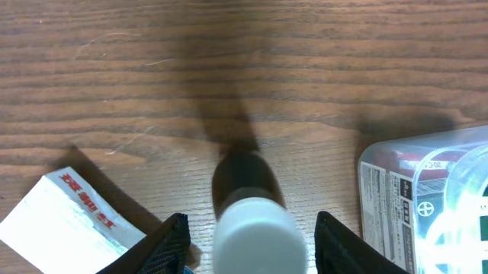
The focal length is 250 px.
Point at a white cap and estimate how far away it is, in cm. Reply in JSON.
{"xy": [258, 240], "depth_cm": 7.0}
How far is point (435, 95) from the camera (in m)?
0.184
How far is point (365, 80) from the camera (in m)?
0.181
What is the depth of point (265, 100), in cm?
17.9
